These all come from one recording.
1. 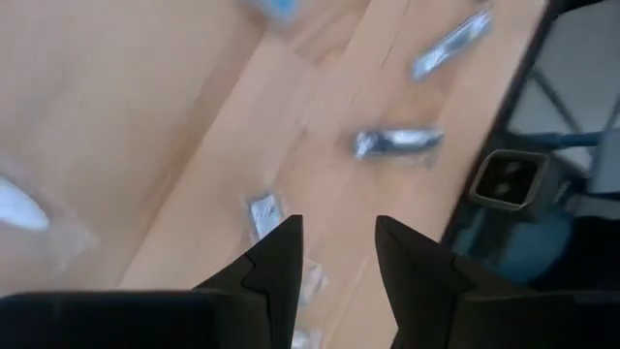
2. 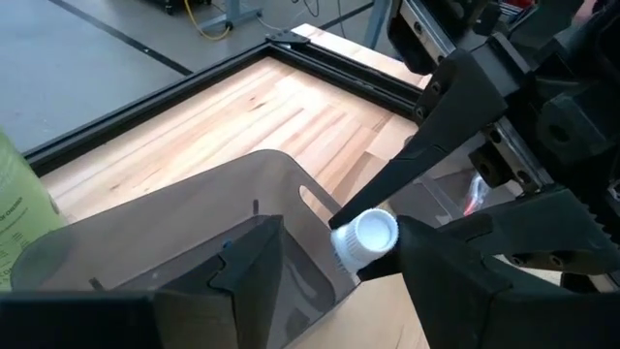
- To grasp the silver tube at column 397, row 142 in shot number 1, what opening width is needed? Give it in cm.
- Close to 1.7 cm.
